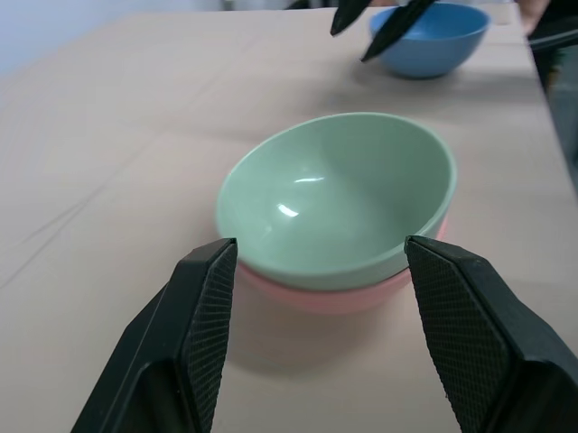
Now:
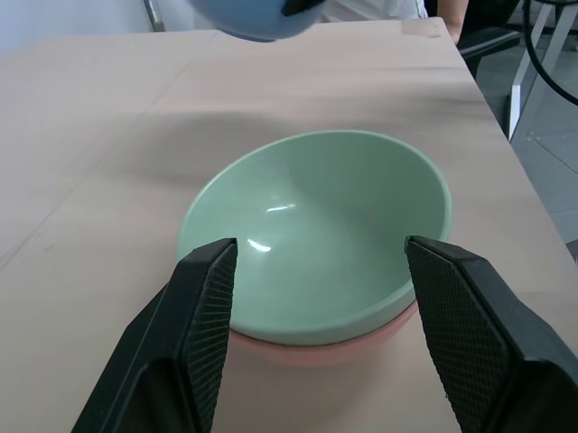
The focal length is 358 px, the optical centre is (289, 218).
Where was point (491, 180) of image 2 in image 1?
[531, 179]
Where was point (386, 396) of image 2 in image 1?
[380, 358]
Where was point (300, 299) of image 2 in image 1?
[316, 261]
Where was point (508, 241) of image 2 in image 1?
[534, 239]
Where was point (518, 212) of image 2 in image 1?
[552, 213]
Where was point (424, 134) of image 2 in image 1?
[471, 125]
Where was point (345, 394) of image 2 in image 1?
[342, 350]
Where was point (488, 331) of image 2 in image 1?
on the gripper
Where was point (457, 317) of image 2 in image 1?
on the gripper
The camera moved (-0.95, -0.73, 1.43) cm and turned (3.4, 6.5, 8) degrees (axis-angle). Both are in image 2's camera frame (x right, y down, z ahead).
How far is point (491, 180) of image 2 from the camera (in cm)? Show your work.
Match in image 1: (531, 179)
Lens distortion: small
Corrected for the turn = (531, 179) rotated by (-3.4, -6.5, -8) degrees = (469, 174)
Shift in x = 469 − 491 = -22 px
Pixels from centre = 469 − 289 = 180 px
Depth = (focal length × move right − pixels from centre × move ahead) / shift = (358 × (-0.95) − 180 × 1.43) / (-22) = (-340.1 − 257.4) / (-22) = -597.5 / (-22) = 27.2 cm
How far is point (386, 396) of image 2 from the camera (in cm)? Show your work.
Match in image 1: (380, 358)
Lens distortion: small
Corrected for the turn = (380, 358) rotated by (-3.4, -6.5, -8) degrees = (359, 368)
Shift in y = 368 − 396 = -28 px
Pixels from centre = 368 − 218 = 150 px
Depth = (focal length × move down − pixels from centre × move ahead) / shift = (358 × (-0.73) − 150 × 1.43) / (-28) = (-261.34 − 214.5) / (-28) = -475.84 / (-28) = 17.0 cm
